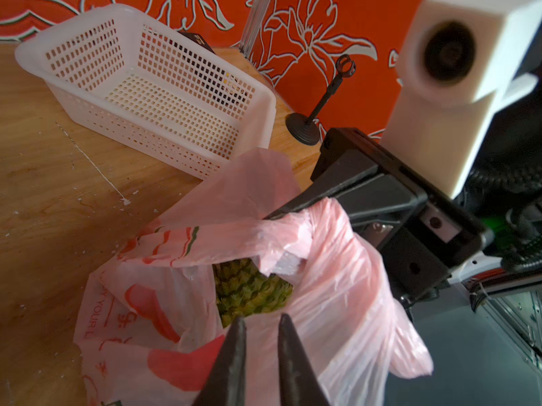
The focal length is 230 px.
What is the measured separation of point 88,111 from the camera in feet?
1.048

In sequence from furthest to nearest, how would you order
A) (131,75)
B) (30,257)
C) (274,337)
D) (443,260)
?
(131,75)
(30,257)
(443,260)
(274,337)

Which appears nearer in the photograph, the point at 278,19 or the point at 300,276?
the point at 300,276

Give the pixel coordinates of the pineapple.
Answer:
(249,291)

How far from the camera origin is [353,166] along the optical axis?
0.142 meters

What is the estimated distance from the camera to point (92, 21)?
13.88 inches

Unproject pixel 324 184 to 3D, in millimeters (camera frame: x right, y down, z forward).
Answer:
(30, -10, 134)

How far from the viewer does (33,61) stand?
0.907 feet

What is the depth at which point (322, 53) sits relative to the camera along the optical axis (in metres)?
0.669

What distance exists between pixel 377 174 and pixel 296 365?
0.110 meters

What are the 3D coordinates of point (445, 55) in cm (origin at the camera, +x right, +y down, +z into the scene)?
(7.9, -6.3, 10.5)

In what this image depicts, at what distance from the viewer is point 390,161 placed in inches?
5.98

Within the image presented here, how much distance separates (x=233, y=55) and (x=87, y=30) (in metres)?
0.454

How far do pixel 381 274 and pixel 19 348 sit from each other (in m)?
0.343

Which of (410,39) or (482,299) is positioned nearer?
(410,39)

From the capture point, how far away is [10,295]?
23.5 cm

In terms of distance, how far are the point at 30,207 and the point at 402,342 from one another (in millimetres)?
410

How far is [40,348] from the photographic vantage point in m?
0.230
